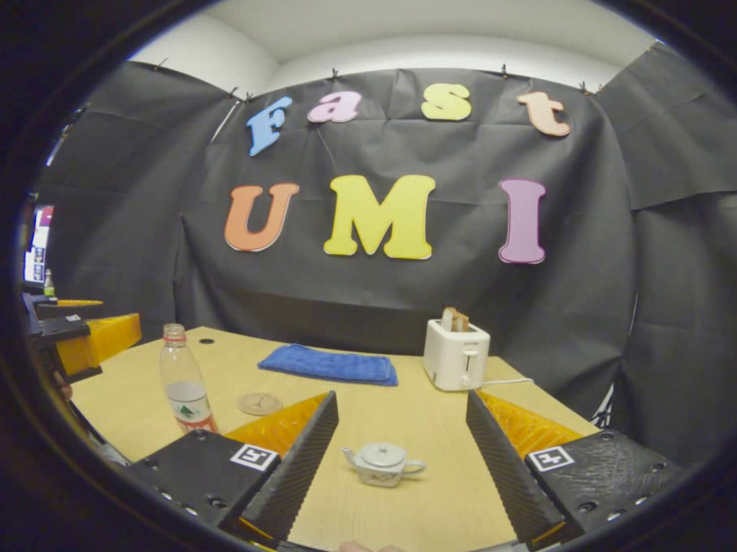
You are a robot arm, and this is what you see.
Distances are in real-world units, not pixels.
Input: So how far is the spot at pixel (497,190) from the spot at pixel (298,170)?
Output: 69 cm
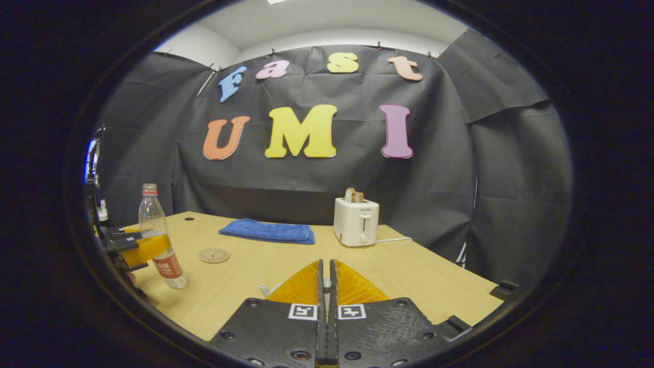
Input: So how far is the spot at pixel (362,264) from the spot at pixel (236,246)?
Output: 39 cm
